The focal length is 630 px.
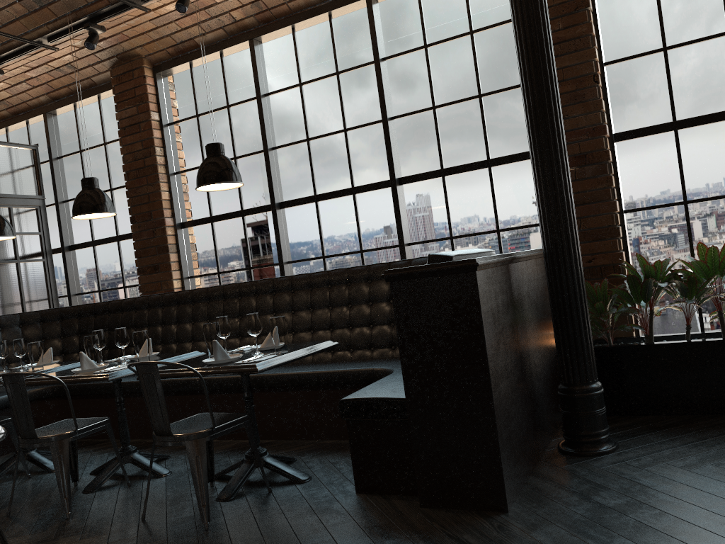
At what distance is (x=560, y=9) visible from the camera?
445 centimetres

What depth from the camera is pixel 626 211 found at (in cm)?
453

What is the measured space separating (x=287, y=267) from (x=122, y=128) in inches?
92.8

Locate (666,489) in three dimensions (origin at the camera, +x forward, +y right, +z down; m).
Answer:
(2.85, 1.38, 0.98)

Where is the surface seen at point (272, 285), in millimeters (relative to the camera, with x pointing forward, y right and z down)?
(5289, -755, 110)

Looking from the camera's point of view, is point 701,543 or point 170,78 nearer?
point 701,543

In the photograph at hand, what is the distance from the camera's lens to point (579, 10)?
14.5 ft

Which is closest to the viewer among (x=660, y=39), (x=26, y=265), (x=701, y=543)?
(x=701, y=543)

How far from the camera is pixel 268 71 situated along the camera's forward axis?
5842 millimetres

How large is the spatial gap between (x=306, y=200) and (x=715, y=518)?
13.4 feet

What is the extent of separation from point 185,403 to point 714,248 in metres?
3.96

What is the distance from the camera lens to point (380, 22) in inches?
209

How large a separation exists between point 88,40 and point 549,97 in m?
3.75

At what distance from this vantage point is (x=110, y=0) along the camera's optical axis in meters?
4.88

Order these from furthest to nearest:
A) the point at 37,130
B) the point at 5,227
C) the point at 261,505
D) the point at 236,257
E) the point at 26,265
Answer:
the point at 37,130
the point at 26,265
the point at 236,257
the point at 5,227
the point at 261,505

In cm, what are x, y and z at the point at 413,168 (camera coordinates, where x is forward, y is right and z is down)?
(525, 43, -86)

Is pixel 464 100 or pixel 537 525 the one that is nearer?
pixel 537 525

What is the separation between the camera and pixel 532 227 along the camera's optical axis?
4841 millimetres

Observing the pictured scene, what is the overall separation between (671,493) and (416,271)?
1500mm

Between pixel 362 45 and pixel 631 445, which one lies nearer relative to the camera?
pixel 631 445

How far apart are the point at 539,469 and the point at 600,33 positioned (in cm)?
310

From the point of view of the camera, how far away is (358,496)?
3283 millimetres

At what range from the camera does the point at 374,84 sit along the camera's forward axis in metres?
5.37
